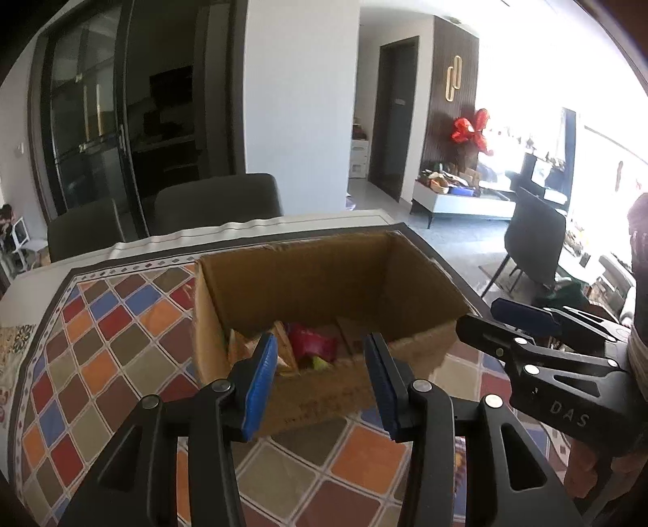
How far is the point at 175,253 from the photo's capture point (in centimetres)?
50.8

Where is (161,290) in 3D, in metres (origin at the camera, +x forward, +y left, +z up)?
(0.406, 0.305, -0.028)

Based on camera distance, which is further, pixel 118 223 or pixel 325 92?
pixel 325 92

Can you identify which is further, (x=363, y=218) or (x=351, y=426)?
(x=363, y=218)

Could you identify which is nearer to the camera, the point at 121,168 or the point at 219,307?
the point at 219,307

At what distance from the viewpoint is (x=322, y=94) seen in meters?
1.067

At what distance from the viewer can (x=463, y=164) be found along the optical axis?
2191mm

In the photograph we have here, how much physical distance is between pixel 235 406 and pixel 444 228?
104.60 inches

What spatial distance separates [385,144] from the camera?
3101mm

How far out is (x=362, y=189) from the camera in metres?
3.104

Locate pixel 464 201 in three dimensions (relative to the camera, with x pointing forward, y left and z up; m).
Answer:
(2.146, -1.454, 0.756)

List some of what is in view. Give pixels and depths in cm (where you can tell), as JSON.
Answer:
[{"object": "colourful diamond-pattern cloth", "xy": [101, 324]}, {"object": "magenta pack", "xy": [312, 341], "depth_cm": 29.4}, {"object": "open cardboard box", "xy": [284, 280], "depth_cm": 28.0}, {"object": "low cabinet", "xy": [462, 203], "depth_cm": 215.6}]

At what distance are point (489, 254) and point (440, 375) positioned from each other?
2.238m

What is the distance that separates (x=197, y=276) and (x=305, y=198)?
1.311 m

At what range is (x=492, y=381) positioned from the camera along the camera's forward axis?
0.282 metres

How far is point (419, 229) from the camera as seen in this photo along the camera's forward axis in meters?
2.256

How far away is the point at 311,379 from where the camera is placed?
6.04 inches

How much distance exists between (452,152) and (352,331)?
2.696 metres
